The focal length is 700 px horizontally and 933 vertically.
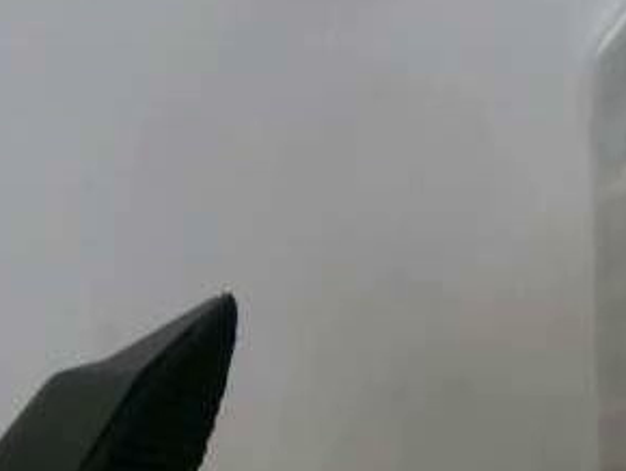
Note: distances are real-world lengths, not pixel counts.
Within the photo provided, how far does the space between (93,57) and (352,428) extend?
21.8cm

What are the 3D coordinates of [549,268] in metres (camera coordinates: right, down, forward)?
(0.148, 0.015, 0.425)

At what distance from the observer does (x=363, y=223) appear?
0.429 m

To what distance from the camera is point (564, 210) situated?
420 mm

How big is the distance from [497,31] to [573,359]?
0.530 feet

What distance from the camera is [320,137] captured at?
425 millimetres

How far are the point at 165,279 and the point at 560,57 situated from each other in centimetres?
25.5

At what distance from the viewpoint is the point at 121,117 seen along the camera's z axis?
431mm

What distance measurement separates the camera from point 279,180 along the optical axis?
1.408 feet

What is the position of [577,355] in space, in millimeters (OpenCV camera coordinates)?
(170, 57, 429)

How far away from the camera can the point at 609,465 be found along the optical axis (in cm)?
43.4

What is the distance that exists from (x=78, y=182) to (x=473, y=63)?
233 mm

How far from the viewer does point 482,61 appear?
0.414 m

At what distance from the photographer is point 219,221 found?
1.423 ft

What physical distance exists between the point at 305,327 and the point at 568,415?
176 millimetres

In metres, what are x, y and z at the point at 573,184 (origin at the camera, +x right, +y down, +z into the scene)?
(0.160, -0.024, 0.418)

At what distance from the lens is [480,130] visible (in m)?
0.419

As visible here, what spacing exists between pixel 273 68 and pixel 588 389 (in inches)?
9.71
